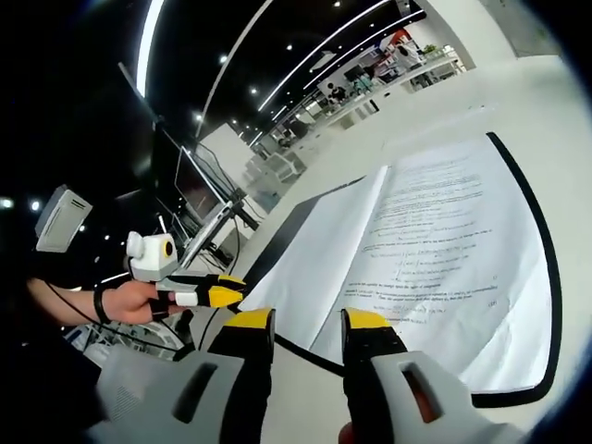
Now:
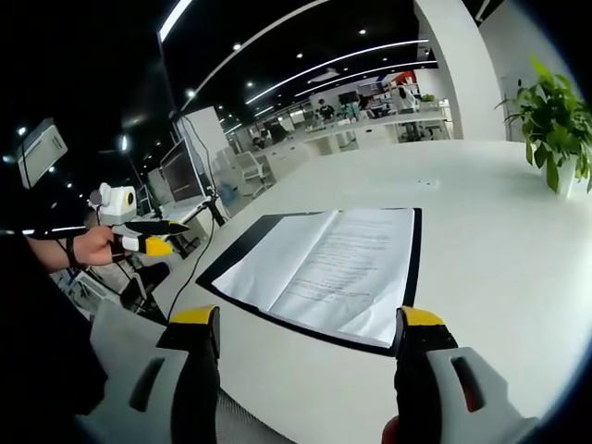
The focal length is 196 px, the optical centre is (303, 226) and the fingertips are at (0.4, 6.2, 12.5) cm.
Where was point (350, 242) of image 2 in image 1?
[422, 200]
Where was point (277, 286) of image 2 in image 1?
[323, 300]
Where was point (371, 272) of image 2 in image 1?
[481, 239]
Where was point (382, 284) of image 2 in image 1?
[511, 258]
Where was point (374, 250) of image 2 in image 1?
[467, 200]
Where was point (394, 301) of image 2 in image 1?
[540, 288]
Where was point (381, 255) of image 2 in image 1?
[483, 205]
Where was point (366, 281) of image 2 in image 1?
[480, 260]
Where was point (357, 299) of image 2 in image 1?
[476, 303]
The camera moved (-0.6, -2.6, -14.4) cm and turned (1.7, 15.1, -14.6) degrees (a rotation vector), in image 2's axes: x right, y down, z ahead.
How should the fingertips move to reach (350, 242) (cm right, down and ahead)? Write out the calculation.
Same point in image 1: (422, 200)
Lens distortion: too large to triangulate
Depth by eye ~ 35.4 cm
Right of the camera ~ 8.7 cm
Down from the camera ~ 3.1 cm
From the fingertips = (right, down, depth) - fingertips = (8.7, 3.1, 35.4) - (0.4, 6.2, 12.5) = (8.3, -3.1, 22.9) cm
Between the fingers? no
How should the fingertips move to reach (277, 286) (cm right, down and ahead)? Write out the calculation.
Same point in image 1: (323, 300)
Lens distortion: small
Corrected for the turn = (323, 300) rotated by (-1.7, -15.1, 14.6) degrees = (251, 304)
Disparity in x = 251 - 277 = -26 px
Pixels from centre = 251 - 303 = -52 px
Depth = (focal length * move right - pixels from centre * move ahead) / disparity = (196 * (-0.6) - (-52) * (-14.4)) / (-26) = (-117.6 - 748.8) / (-26) = -866.4 / (-26) = 33.3 cm
Right of the camera ~ -4.5 cm
Down from the camera ~ 10.6 cm
From the fingertips = (right, down, depth) - fingertips = (-4.5, 10.6, 33.3) - (0.4, 6.2, 12.5) = (-4.9, 4.4, 20.8) cm
Between the fingers? no
